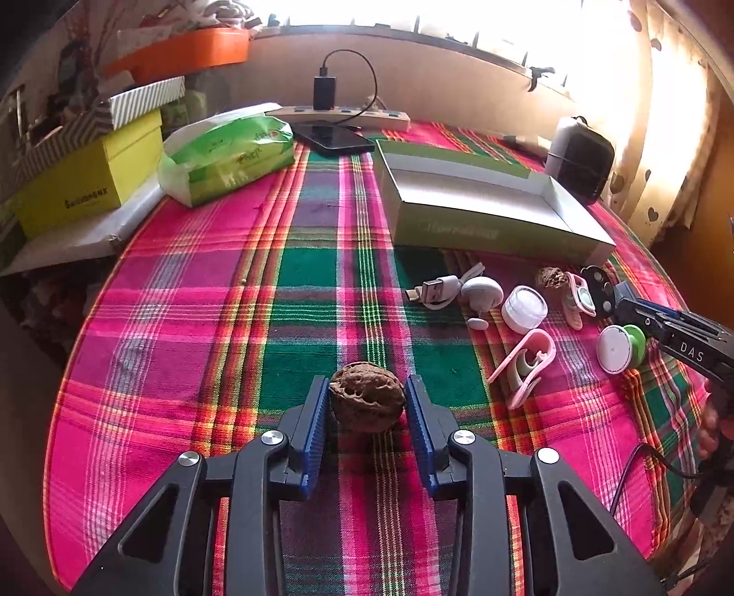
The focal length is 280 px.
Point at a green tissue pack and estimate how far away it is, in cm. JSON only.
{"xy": [225, 156], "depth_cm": 21.4}
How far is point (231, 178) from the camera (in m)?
0.222
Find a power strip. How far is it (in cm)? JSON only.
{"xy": [340, 115], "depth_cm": 39.6}
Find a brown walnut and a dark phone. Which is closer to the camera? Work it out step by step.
Brown walnut: at (367, 404), depth ~ 10.3 cm
Dark phone: at (335, 138), depth ~ 32.7 cm
Comparison: 10.3 < 32.7
Closer: brown walnut
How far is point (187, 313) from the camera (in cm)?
14.5
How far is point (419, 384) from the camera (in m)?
0.108
